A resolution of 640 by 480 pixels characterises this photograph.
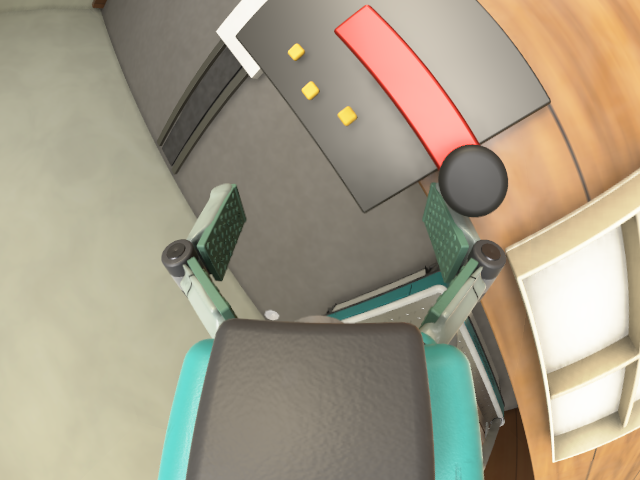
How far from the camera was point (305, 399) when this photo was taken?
2.9 centimetres

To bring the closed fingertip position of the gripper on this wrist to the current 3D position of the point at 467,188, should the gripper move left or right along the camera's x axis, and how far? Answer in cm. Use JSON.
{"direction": "right", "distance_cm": 4.7}

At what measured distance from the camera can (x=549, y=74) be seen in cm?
9.3

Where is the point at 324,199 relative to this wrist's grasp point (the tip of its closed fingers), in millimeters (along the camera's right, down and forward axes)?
(11, -136, 895)

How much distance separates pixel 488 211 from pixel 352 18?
0.101 meters

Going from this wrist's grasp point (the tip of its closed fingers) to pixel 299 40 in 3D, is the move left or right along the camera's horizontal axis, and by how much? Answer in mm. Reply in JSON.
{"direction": "left", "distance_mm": 20}

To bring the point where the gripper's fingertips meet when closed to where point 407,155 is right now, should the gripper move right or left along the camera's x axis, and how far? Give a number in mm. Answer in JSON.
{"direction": "right", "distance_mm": 44}

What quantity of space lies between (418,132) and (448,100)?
0.063 feet

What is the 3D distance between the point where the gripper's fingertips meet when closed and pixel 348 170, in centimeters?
3.9

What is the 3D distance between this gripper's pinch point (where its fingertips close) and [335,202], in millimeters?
889

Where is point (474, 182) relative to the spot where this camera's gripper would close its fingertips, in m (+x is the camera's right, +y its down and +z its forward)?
(0.049, 0.000, -0.050)

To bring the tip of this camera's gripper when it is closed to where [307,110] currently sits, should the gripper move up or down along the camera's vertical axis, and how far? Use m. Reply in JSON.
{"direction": "up", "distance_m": 0.063}

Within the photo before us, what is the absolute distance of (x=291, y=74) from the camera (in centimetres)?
15.4

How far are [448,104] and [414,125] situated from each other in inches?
0.69

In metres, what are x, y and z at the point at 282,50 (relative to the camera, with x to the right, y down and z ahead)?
(-0.025, -0.128, 0.149)

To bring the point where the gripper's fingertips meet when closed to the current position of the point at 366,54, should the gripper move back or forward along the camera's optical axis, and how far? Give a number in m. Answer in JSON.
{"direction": "back", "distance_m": 0.039}

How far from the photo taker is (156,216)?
47.79 inches

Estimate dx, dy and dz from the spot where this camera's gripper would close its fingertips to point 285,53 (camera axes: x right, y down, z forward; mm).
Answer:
(-30, -105, 15)

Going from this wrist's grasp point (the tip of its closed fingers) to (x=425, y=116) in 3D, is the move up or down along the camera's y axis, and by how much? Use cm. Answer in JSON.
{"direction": "up", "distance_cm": 3.0}

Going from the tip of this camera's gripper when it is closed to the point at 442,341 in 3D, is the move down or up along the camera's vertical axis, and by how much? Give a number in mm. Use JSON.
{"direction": "down", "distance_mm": 53}
